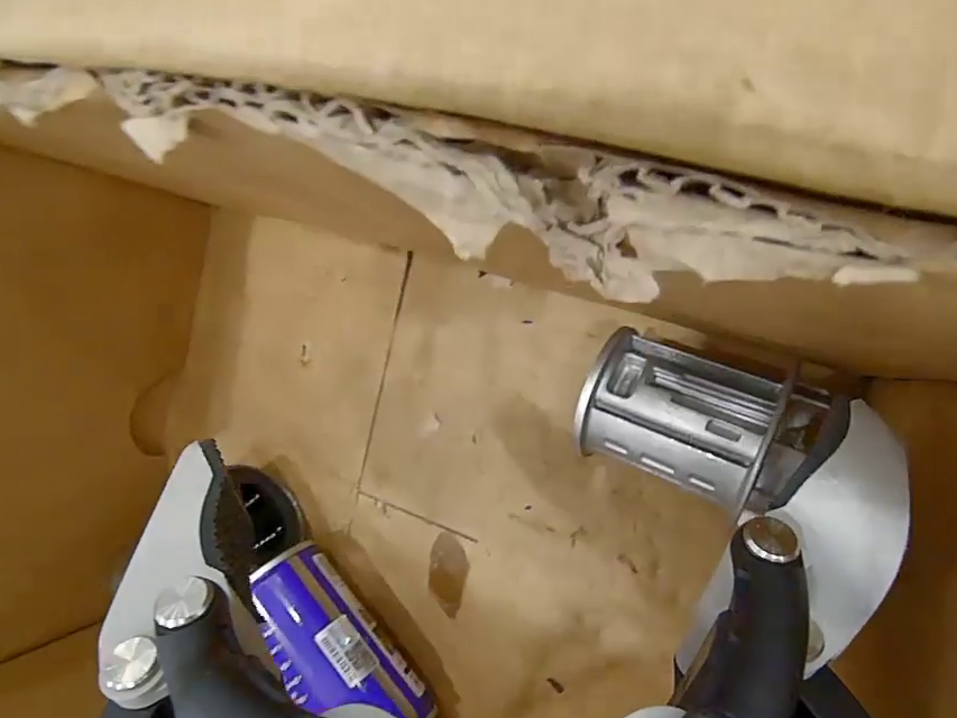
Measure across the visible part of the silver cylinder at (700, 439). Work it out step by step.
Actual span: about 3.8 cm
Opposite edges: (680, 486), (733, 366)
Span in pixels = sqrt((733 - 680)^2 + (486 - 366)^2) = 131 px
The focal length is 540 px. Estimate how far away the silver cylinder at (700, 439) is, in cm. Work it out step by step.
Depth = focal length * actual span / span in pixels = 540 * 3.8 / 131 = 15.7 cm
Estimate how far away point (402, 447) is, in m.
0.237
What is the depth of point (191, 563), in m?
0.087
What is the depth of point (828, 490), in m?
0.082
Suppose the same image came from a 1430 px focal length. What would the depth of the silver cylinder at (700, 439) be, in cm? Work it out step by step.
Depth = focal length * actual span / span in pixels = 1430 * 3.8 / 131 = 41.5 cm
